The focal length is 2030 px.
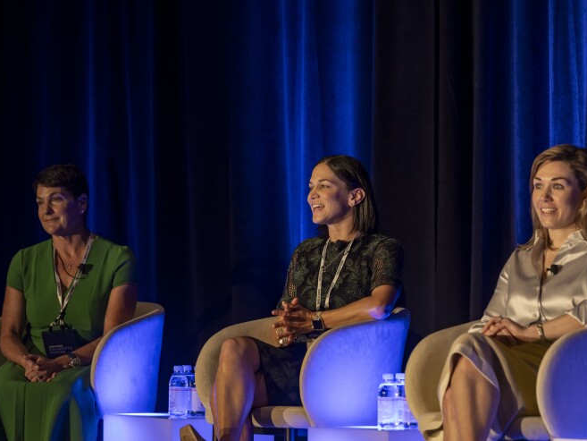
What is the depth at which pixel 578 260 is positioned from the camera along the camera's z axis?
6881mm

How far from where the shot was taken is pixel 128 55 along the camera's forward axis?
1104cm

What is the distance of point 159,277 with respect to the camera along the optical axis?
1061 centimetres

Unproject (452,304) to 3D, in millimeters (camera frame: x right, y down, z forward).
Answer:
(654, 346, 8348)

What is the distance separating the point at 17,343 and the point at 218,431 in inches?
79.0

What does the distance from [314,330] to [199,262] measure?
243 centimetres

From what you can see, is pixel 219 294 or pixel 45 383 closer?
pixel 45 383

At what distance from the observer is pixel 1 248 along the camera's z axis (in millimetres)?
11205

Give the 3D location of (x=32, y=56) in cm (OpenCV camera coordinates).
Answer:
(-148, -93, 1150)

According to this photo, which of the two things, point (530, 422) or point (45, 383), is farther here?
point (45, 383)

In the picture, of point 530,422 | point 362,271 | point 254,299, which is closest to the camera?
point 530,422

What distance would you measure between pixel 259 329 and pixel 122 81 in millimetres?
2973

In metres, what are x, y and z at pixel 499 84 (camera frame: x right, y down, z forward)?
(0.86, -0.56, 8.42)

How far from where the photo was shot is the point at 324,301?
8.06 m

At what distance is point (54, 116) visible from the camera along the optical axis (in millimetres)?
11547

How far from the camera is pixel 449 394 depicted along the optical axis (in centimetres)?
628

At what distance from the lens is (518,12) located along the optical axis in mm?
8315

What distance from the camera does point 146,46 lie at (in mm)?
10942

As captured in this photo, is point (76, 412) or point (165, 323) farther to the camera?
point (165, 323)

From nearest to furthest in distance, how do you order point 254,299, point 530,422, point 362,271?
point 530,422, point 362,271, point 254,299

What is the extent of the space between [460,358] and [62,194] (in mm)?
3236

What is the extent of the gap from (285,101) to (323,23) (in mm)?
465

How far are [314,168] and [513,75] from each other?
35.5 inches
